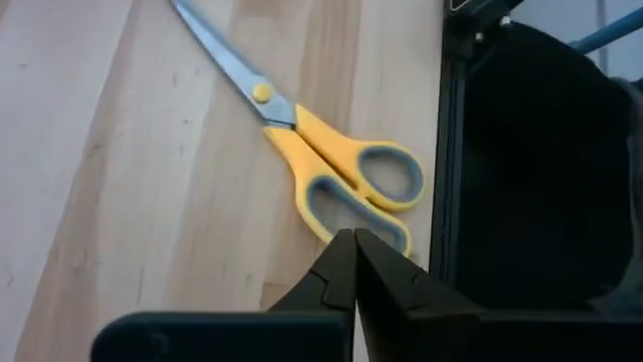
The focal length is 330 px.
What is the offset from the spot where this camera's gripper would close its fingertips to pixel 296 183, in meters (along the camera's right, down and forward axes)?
(-0.025, -0.019, 0.066)

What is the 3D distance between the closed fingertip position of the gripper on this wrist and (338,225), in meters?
0.074

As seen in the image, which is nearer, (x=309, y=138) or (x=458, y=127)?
(x=309, y=138)

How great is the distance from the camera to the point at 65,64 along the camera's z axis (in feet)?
0.493

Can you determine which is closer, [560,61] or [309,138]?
[309,138]

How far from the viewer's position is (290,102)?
7.30 inches

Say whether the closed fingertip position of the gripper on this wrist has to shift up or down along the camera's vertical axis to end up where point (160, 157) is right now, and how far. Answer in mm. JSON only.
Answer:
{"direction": "up", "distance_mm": 32}

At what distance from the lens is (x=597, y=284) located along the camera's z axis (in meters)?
0.492

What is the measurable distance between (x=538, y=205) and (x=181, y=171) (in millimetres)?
515

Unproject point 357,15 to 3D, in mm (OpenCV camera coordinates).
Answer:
(21, -111, 214)

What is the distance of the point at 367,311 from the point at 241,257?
0.094m

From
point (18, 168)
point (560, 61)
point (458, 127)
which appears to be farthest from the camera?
point (560, 61)

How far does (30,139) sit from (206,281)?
0.098 meters

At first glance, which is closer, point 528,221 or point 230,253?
point 230,253

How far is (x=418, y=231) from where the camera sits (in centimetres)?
20.1

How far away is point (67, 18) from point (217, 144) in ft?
0.296

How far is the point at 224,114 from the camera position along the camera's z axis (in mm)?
172

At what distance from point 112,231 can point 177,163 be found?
0.137 feet

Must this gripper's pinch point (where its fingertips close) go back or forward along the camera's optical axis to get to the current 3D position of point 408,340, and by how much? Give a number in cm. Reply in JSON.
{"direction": "back", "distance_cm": 5.3}

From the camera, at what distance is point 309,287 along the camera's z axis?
0.066m

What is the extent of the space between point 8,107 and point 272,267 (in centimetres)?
13.7

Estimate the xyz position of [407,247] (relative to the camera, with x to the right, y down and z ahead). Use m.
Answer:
(0.049, 0.038, 0.193)

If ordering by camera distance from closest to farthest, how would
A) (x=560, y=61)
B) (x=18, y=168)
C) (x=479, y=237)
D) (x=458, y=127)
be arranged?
(x=18, y=168) < (x=458, y=127) < (x=479, y=237) < (x=560, y=61)

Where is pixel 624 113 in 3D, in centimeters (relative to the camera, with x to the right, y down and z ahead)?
(50.1, -11.9, 53.8)

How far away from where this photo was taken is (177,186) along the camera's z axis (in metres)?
0.158

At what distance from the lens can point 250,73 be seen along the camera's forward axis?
0.179 metres

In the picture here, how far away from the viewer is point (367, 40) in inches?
8.41
